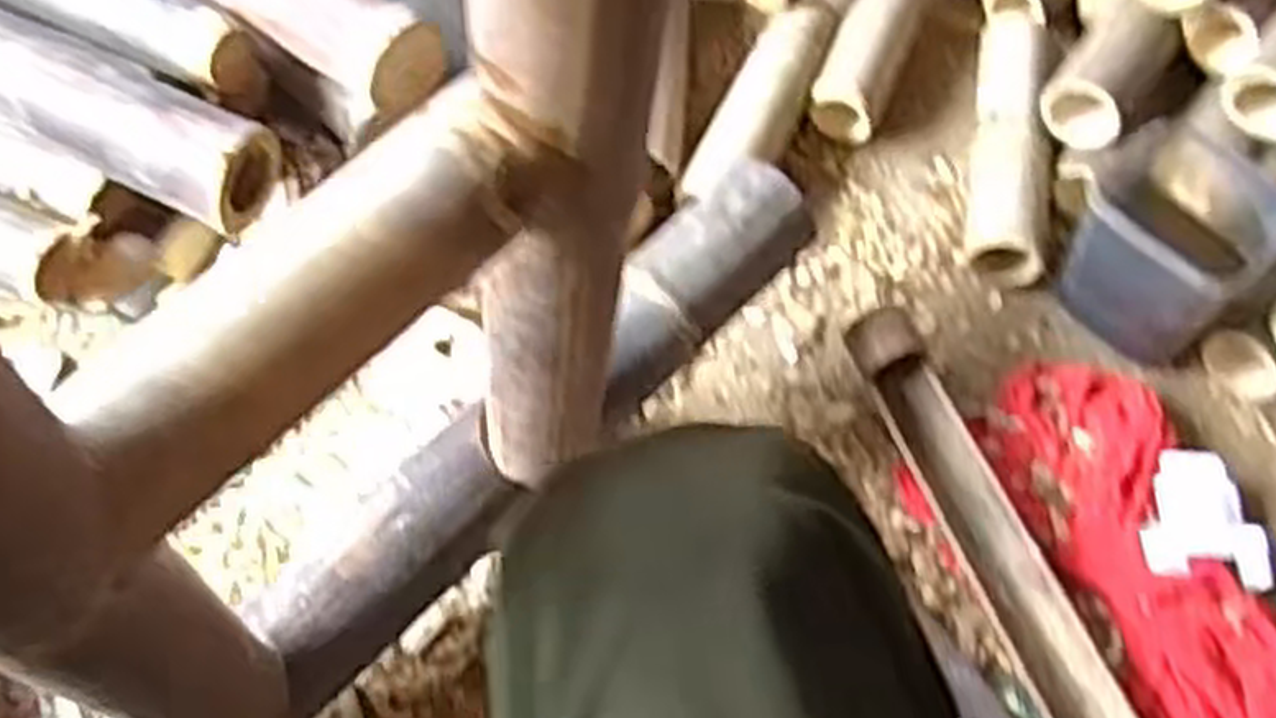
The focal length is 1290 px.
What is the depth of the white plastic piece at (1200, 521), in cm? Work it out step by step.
Edges: (1179, 447), (1179, 578)
Real size ≈ 8.4 cm
Size in the image = 578 − 447 = 131 px
Distance = focal length × real size / size in the image = 1290 × 8.4 / 131 = 82.7 cm
